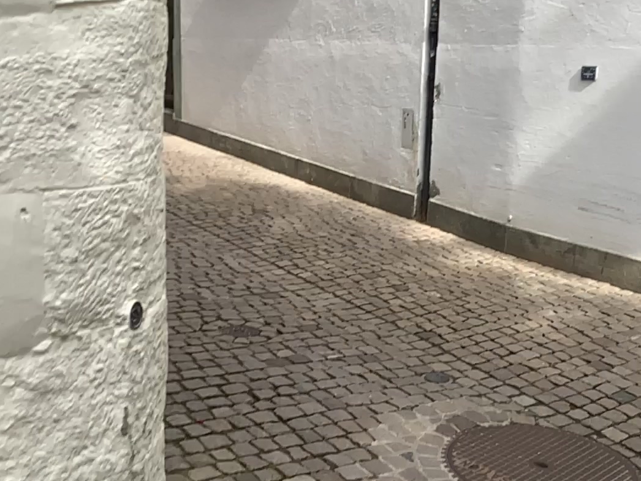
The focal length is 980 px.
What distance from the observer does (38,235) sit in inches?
71.2

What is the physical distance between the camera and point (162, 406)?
7.06ft

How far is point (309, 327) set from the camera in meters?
4.60

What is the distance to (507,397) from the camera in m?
3.97

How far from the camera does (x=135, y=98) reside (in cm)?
195

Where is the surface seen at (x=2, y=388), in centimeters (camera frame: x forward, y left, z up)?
(181, 58, -27)

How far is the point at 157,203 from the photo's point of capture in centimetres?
209

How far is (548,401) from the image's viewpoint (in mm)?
3945

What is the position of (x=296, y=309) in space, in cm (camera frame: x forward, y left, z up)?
(485, 12, -34)

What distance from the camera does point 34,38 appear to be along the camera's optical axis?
5.73ft

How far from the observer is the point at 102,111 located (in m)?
1.89
